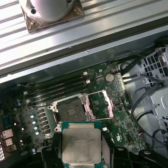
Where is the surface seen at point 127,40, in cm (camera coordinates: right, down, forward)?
(6.0, -6.1, 20.0)

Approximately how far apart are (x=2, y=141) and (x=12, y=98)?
0.321ft

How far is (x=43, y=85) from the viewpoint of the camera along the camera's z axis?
333mm

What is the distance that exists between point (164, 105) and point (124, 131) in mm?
115

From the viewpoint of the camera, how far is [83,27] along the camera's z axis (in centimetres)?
37.3

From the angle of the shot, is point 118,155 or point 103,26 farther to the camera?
point 103,26

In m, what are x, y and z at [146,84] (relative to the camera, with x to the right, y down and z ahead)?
(0.157, 0.002, 0.361)

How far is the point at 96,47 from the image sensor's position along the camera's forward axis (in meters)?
0.196

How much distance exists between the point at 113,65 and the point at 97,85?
0.209 feet

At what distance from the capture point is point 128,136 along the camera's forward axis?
1.098 ft

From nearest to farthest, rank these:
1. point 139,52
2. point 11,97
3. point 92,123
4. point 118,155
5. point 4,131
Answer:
1. point 118,155
2. point 92,123
3. point 4,131
4. point 11,97
5. point 139,52

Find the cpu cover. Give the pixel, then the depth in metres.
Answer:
[100,104], 0.338 metres

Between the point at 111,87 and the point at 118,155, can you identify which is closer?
the point at 118,155

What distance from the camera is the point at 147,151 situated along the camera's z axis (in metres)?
0.111

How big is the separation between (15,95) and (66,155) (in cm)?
23.8

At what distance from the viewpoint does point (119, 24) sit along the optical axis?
1.228 feet

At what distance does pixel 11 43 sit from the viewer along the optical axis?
35.9cm

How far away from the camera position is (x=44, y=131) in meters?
0.323
